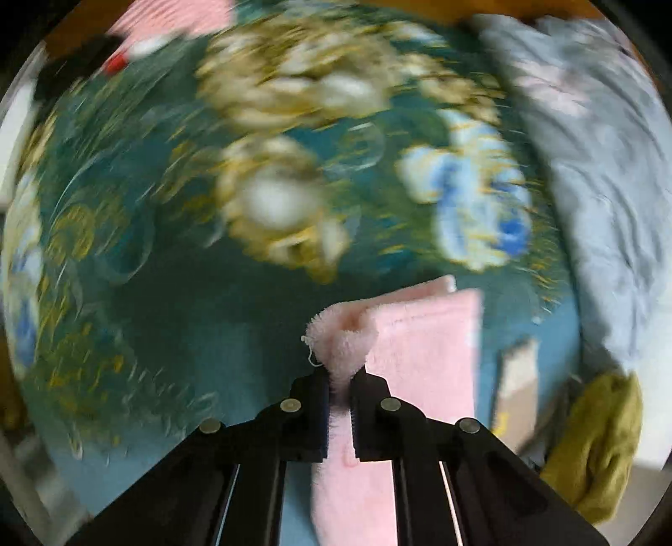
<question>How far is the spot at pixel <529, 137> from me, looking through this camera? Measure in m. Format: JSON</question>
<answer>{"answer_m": 0.268}</answer>
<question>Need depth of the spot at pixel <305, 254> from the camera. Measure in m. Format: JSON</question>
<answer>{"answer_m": 0.191}</answer>
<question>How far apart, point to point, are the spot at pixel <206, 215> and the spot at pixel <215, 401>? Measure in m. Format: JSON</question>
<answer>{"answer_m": 0.139}</answer>
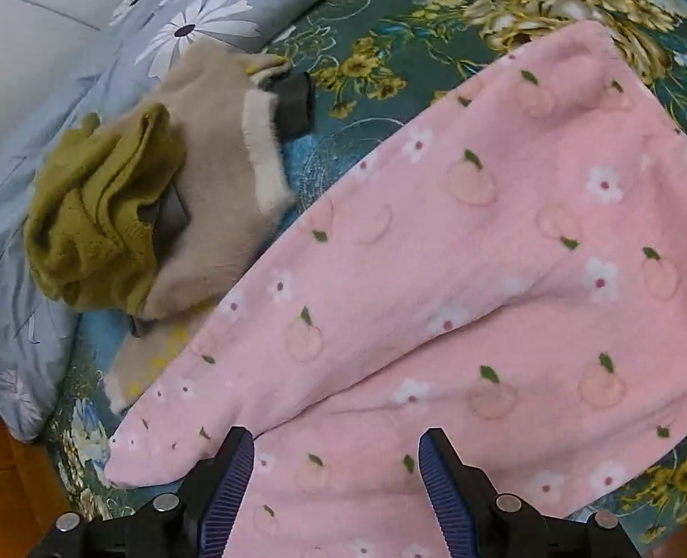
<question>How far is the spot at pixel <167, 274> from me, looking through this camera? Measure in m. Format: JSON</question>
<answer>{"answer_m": 0.357}</answer>
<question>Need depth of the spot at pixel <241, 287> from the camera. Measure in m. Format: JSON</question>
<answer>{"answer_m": 0.358}</answer>
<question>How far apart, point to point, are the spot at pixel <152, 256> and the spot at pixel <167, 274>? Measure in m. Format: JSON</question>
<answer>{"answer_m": 0.028}</answer>
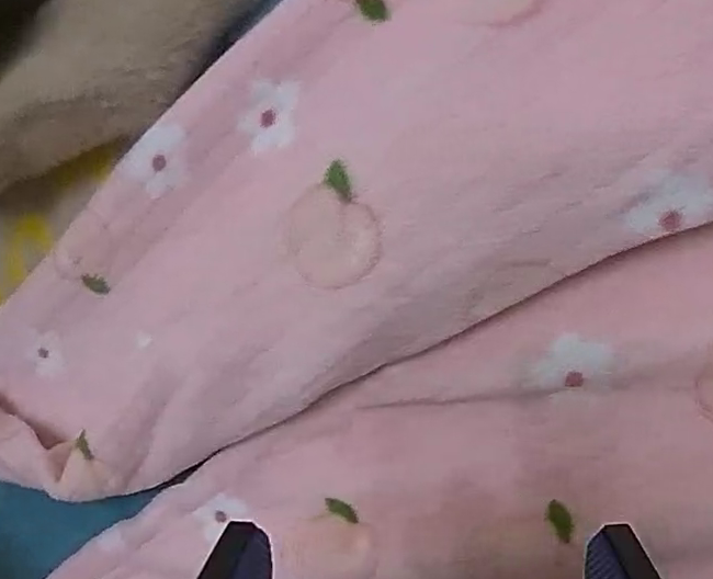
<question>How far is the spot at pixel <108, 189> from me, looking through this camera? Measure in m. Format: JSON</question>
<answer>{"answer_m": 0.307}</answer>
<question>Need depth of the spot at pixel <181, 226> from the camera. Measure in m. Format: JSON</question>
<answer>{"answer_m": 0.289}</answer>
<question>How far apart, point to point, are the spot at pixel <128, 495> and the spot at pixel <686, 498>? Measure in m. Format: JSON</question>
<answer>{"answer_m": 0.289}</answer>
